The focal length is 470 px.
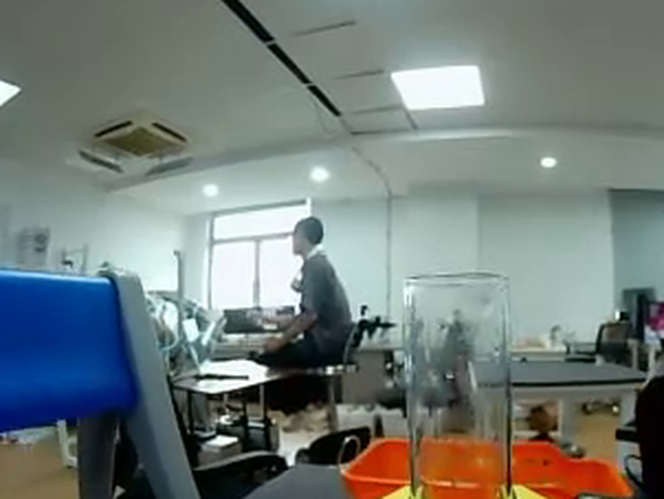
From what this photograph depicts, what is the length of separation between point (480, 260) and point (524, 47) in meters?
2.807

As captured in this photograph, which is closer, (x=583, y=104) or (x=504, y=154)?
(x=583, y=104)

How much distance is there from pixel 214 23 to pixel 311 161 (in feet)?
7.389

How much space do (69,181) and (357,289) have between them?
3517 millimetres

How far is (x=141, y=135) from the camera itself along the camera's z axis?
12.858ft

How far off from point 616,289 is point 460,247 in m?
1.804

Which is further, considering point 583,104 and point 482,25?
point 583,104

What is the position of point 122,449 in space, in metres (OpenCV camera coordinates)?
(-0.674, 0.555, 1.227)

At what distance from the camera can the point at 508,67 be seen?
2.774 meters

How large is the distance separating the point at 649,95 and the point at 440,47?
1636mm

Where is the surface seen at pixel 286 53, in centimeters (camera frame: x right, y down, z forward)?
(-34.8, -124.4, 281.1)

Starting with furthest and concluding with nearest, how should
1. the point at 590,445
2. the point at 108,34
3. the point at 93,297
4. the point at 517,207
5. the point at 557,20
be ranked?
the point at 517,207, the point at 590,445, the point at 108,34, the point at 557,20, the point at 93,297

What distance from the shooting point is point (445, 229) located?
508.9cm

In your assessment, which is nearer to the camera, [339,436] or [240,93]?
[339,436]

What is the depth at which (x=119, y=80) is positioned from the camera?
2971mm

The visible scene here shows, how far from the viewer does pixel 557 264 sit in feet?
15.132

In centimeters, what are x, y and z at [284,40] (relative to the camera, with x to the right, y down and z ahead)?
(-35.4, -127.4, 267.2)

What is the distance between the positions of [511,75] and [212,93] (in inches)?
84.15

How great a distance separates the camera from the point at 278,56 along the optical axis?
2829mm

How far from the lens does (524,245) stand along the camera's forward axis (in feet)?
15.654

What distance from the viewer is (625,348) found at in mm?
3962

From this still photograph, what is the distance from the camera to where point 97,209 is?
475.7 centimetres

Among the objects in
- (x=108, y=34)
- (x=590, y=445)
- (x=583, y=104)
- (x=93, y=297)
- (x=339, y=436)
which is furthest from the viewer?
(x=583, y=104)
